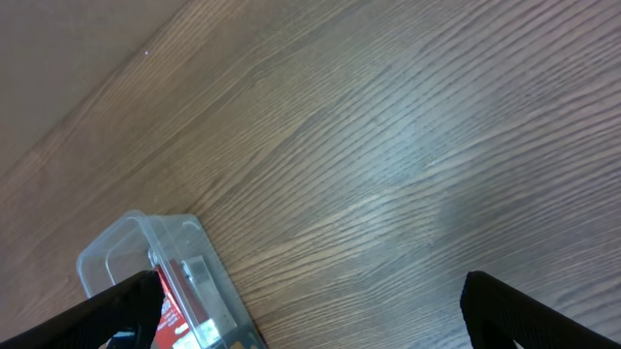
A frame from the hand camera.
Q1. Are my fingertips within 30 in of the container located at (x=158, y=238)? (Y/N)
A1. Y

